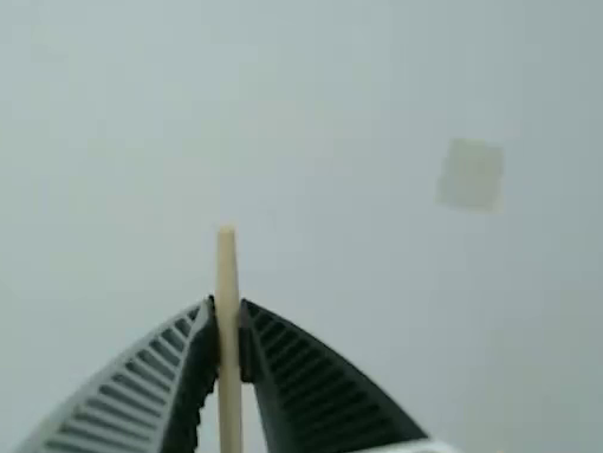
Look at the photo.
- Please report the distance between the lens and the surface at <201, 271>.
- 48 cm
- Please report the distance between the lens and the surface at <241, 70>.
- 46 cm
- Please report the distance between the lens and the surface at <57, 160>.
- 45 cm
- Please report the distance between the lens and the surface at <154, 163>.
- 46 cm
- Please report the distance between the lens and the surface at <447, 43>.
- 48 cm
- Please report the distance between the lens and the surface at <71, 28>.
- 44 cm
